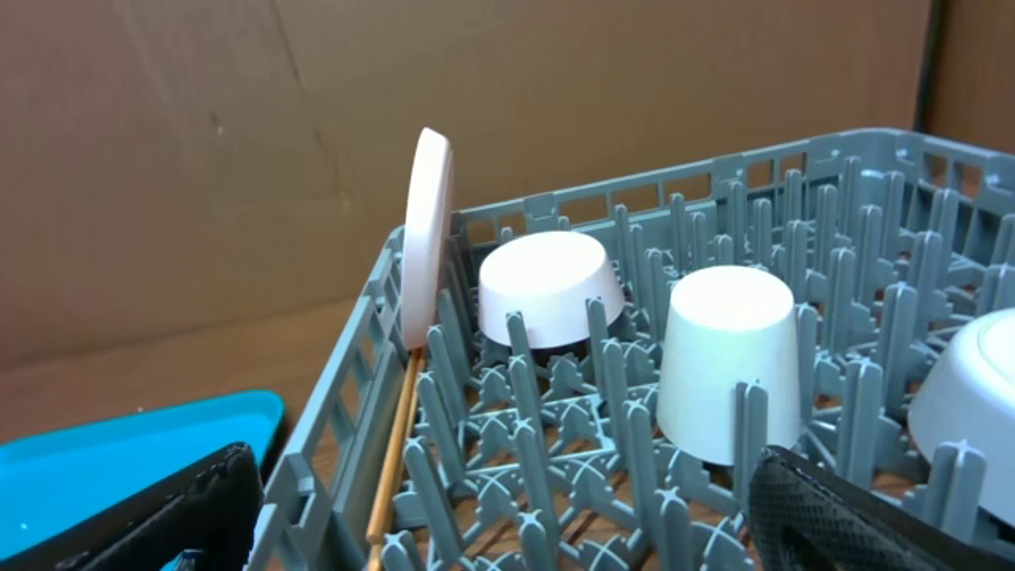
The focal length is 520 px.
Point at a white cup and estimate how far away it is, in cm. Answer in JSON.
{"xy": [731, 324], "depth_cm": 23.7}
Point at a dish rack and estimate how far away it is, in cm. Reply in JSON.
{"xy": [868, 211], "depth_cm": 41.1}
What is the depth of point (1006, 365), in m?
0.205
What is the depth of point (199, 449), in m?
0.417
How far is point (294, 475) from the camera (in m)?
0.243
